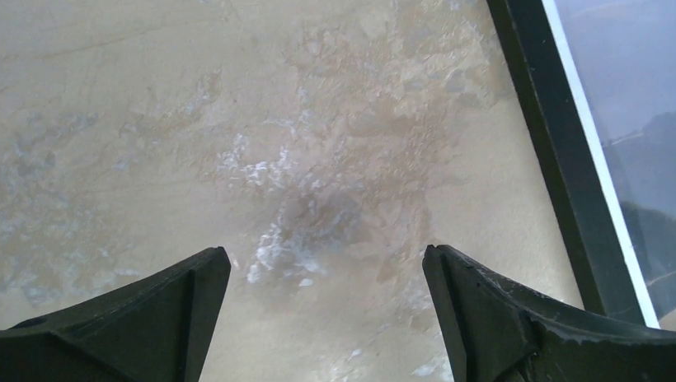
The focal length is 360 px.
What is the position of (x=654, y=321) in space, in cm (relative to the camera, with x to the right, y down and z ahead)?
(18.3, 7.5, 19.7)

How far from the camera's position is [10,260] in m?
0.23

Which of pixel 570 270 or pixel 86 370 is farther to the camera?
pixel 570 270

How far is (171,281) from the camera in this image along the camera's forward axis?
102mm

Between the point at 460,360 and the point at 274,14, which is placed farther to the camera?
the point at 274,14

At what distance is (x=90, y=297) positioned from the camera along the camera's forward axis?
0.22 m

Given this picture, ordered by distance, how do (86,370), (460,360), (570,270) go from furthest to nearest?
(570,270), (460,360), (86,370)

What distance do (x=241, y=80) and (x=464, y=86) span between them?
0.14 meters

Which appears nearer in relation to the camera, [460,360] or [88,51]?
[460,360]

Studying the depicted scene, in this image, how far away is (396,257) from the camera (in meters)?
0.21

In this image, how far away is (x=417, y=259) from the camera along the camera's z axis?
215mm

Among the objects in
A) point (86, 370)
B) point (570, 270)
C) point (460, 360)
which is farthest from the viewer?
point (570, 270)

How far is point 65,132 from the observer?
0.742 feet

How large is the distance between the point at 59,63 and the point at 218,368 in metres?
0.22

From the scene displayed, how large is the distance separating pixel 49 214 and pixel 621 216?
34.7 centimetres

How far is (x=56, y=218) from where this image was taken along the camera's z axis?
225 mm

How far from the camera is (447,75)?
21.8 cm

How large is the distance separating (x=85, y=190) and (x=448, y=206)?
0.23m

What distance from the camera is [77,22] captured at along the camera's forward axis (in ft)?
0.75

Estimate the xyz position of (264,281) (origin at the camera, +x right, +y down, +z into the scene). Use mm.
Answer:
(-45, 55, 218)

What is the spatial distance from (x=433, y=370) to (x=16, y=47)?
12.99 inches

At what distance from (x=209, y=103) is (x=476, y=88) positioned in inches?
6.56

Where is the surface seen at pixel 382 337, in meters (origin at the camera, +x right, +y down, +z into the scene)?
(0.028, 0.090, 0.214)
